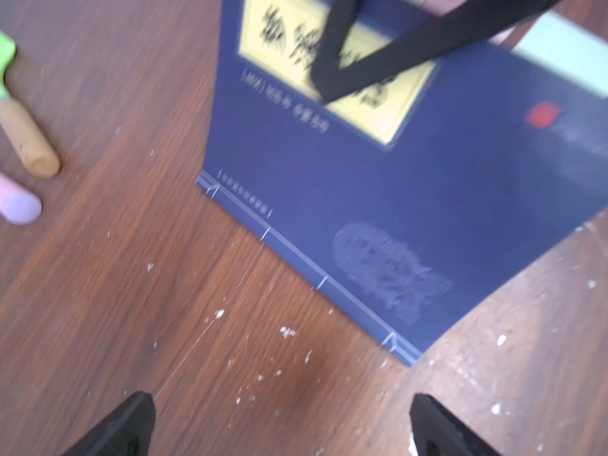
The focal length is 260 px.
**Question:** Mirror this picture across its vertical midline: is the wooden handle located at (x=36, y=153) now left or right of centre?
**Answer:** Right

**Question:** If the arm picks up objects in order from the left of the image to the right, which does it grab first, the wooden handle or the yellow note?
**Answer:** The wooden handle

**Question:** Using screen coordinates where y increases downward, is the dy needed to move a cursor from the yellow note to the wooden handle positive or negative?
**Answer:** Positive

